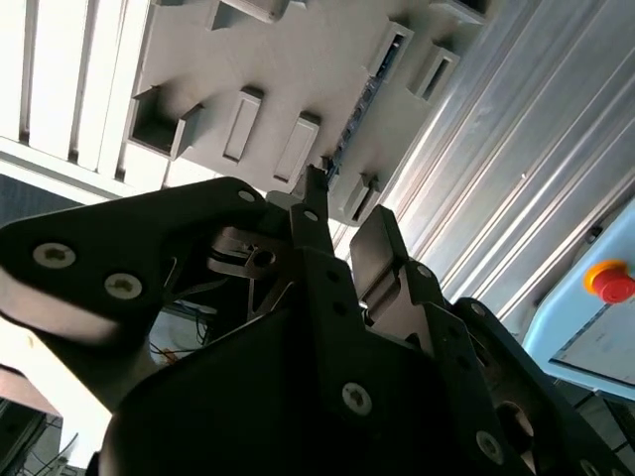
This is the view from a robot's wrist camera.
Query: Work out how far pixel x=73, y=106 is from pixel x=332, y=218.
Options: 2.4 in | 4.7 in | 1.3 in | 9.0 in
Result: 9.0 in
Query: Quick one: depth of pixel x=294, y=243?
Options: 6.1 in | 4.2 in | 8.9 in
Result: 4.2 in
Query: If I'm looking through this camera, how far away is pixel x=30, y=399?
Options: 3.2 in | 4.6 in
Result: 3.2 in
